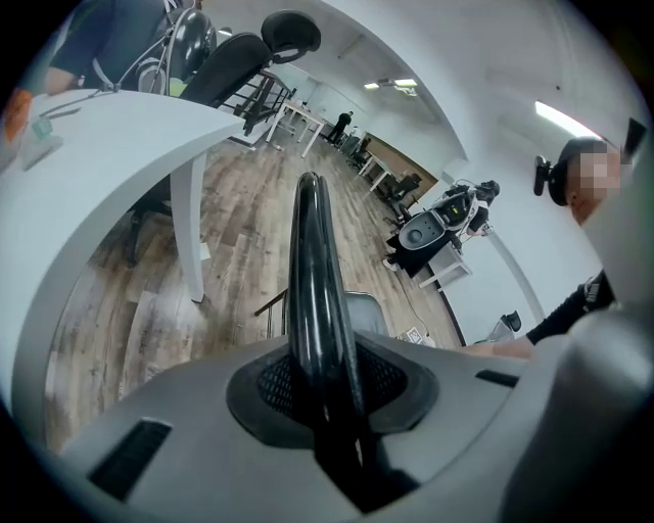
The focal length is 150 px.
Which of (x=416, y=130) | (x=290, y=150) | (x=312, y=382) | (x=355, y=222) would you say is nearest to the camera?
(x=312, y=382)

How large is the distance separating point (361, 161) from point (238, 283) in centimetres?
531.9

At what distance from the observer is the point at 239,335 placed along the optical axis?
2.053 ft

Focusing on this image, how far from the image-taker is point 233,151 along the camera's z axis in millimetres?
1464

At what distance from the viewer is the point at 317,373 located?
0.074 m

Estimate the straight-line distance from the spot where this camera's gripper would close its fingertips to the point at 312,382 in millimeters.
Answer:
45

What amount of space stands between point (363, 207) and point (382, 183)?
2.152 m

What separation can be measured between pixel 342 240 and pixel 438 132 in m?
4.191

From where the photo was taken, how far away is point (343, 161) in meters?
4.347

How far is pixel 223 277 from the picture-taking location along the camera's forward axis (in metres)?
0.733

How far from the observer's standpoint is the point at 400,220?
315.8cm

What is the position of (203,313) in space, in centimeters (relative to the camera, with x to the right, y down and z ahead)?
(-57.6, 26.9, 58.2)

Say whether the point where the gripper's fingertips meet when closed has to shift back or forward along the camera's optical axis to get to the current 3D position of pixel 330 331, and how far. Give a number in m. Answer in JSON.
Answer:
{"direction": "back", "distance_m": 0.026}

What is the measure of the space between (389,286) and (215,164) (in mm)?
2209

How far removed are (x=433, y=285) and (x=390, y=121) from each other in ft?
18.202

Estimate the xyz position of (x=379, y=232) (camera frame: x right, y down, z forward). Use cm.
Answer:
(84.7, -38.0, 239.6)

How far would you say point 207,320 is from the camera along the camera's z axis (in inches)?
22.71

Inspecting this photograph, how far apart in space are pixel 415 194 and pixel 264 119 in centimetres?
372.6

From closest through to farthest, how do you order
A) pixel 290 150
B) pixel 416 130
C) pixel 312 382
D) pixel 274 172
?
pixel 312 382
pixel 274 172
pixel 290 150
pixel 416 130

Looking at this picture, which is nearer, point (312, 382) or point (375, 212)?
point (312, 382)

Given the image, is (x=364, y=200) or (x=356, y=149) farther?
(x=356, y=149)

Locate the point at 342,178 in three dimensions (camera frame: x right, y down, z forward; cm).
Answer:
(33.5, -166.2, 307.6)

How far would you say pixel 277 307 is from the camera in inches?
32.23

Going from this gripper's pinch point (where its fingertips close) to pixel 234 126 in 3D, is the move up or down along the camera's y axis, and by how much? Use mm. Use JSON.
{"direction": "up", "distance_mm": 249}

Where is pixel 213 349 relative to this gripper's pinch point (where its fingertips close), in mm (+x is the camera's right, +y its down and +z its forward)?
(-507, 360, 410)

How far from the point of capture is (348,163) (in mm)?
4525
